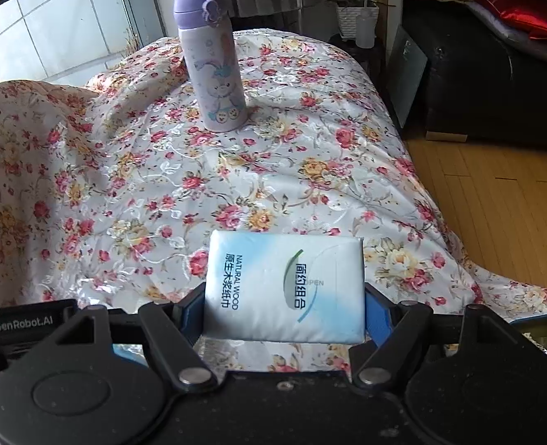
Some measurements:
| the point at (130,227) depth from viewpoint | 11.7 inches |
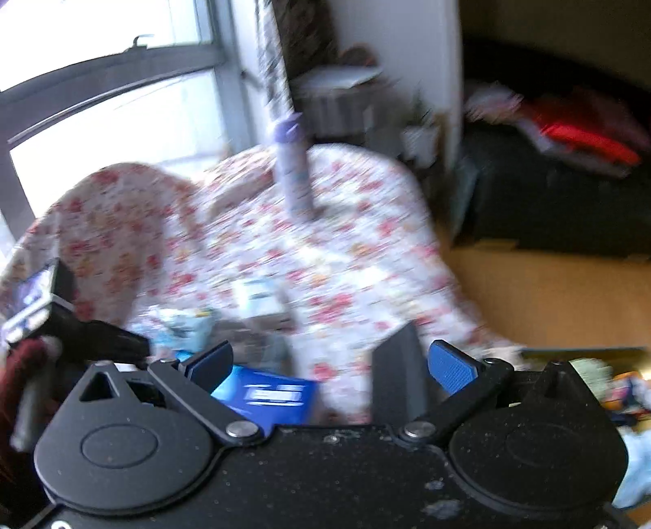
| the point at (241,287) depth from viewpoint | 14.2 inches |
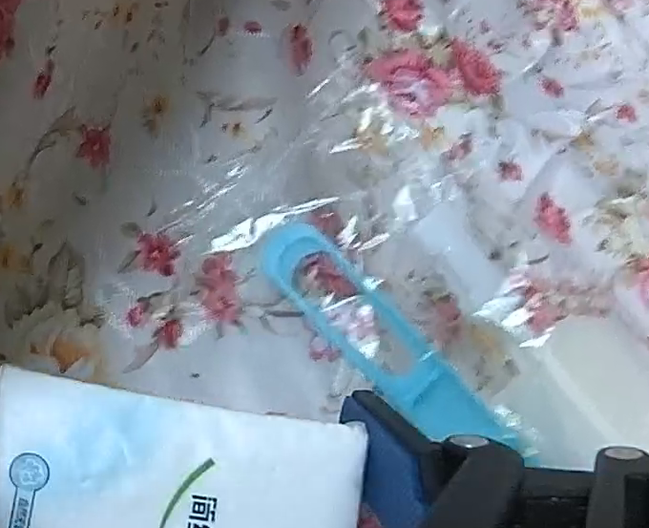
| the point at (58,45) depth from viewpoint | 5.4 inches |
